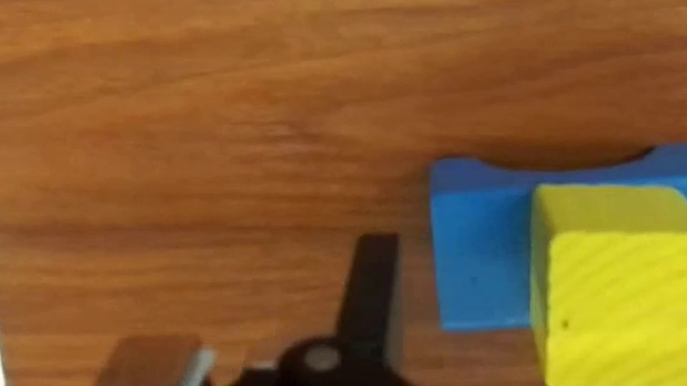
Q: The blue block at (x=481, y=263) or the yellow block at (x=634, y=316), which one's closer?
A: The yellow block.
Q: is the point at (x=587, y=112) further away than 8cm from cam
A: Yes.
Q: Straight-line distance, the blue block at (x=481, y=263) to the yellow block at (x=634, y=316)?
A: 4.0cm.
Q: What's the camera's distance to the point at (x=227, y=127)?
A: 21.2cm.
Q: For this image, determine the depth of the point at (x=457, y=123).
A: 20.5cm.
